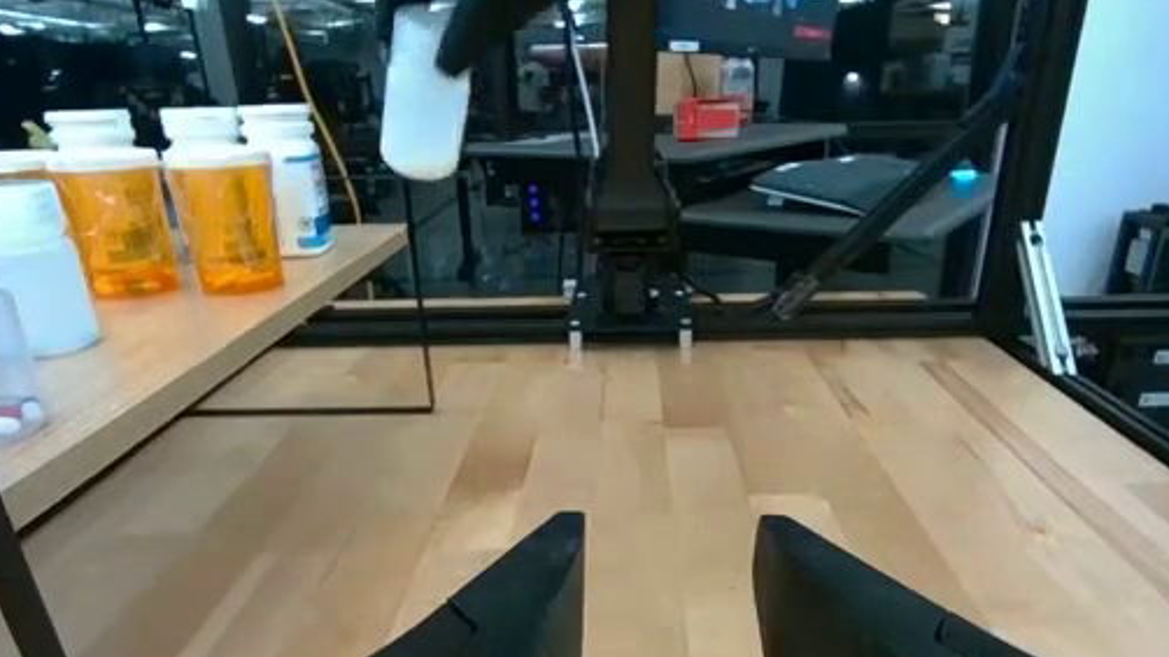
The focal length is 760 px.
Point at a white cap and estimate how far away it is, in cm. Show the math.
Location: (17, 206)
Edges: (2, 182), (12, 253)
Apparent size = sqrt((12 - 2)**2 + (253 - 182)**2) = 72 px
Actual size ~ 2.5 cm
Distance from the camera = focal length * actual size / apparent size = 760 * 2.5 / 72 = 26.4 cm
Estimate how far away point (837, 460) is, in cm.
50.4
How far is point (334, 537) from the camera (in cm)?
43.4
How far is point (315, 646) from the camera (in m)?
0.349
